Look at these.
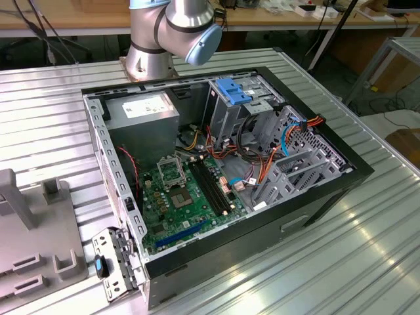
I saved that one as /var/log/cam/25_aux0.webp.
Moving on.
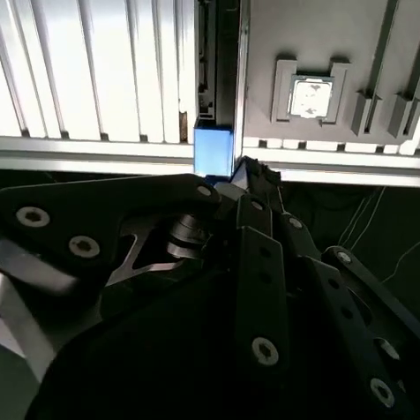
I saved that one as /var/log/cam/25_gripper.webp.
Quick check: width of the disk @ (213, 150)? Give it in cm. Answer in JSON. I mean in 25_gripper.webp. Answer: {"value_cm": 2.0}
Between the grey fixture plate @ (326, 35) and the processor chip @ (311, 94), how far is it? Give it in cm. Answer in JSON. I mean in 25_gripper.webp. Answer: {"value_cm": 4.8}
